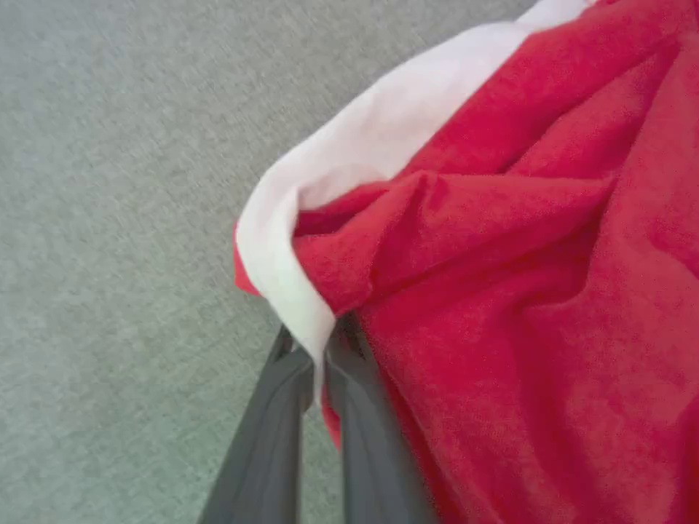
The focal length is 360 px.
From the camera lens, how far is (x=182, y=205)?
109 mm

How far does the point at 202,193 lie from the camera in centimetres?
11.1

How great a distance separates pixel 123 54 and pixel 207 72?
0.032 m

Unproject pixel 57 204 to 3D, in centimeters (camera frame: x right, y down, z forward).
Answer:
(-9.3, -1.8, 10.7)

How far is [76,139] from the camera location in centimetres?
11.3

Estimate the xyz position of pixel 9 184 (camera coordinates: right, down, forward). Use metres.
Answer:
(-0.111, -0.026, 0.108)

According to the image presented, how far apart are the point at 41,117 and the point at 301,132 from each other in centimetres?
8.9

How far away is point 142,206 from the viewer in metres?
0.108

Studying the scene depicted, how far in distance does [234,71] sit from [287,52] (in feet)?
0.063

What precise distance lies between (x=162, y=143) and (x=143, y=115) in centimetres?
1.3

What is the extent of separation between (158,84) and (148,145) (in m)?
0.023

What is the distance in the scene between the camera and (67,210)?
4.21 inches

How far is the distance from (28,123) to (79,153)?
23mm

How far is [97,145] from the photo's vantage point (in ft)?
0.369

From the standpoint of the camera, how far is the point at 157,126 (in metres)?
0.115

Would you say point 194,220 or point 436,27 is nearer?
point 194,220

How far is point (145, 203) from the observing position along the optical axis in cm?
10.9

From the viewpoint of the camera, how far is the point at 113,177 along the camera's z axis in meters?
0.110

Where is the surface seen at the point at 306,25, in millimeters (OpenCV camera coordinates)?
(-15, -83, 126)
